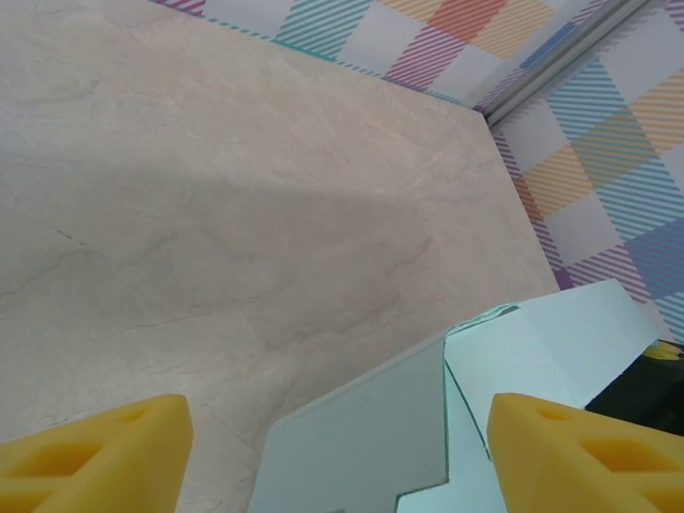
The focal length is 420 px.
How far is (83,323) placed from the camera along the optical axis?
0.833 feet

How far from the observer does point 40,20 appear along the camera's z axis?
32.5 centimetres

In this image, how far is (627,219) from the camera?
23.25 inches

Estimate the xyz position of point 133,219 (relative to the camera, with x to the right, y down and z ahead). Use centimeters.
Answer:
(-14.5, -2.7, 29.8)

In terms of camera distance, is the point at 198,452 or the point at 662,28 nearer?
the point at 198,452

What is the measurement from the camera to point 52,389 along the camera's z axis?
23.2 cm

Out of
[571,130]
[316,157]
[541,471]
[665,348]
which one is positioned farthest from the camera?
[571,130]

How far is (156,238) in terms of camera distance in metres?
0.302

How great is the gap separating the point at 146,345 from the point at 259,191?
0.163 meters

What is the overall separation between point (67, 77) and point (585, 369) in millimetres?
384

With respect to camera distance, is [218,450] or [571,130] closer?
[218,450]

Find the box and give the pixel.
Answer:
[363,438]

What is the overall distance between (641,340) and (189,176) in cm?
32.2

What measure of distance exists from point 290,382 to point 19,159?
23.7 cm

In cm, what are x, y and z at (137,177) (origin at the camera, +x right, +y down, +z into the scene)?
(-14.9, -6.0, 31.3)

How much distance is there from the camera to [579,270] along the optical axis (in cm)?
64.1

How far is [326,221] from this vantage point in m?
0.400

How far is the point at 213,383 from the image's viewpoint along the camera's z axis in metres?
0.280
